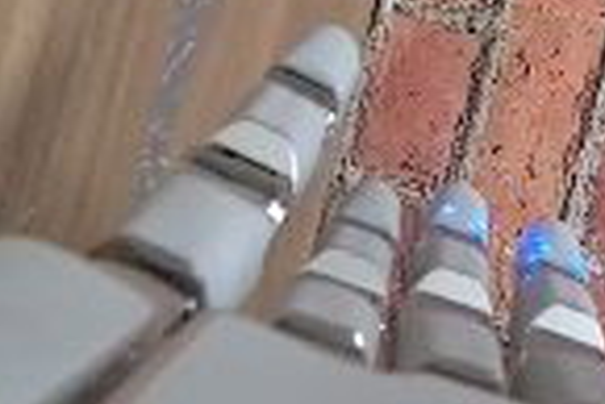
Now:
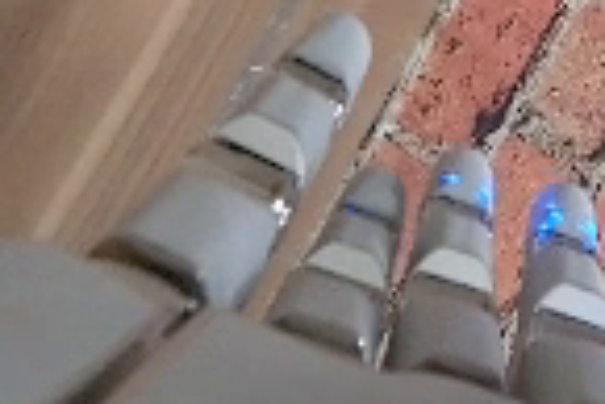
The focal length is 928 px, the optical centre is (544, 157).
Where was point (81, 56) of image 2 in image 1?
out of view
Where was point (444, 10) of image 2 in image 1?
out of view
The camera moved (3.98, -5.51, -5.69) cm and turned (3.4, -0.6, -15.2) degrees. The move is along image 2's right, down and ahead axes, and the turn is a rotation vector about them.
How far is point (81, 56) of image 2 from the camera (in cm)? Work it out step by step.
Same point in image 1: out of view, so can't triangulate
Depth by eye: about 22.2 cm
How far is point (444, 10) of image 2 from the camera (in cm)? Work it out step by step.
Same point in image 1: out of view, so can't triangulate
Depth by eye: about 60.0 cm
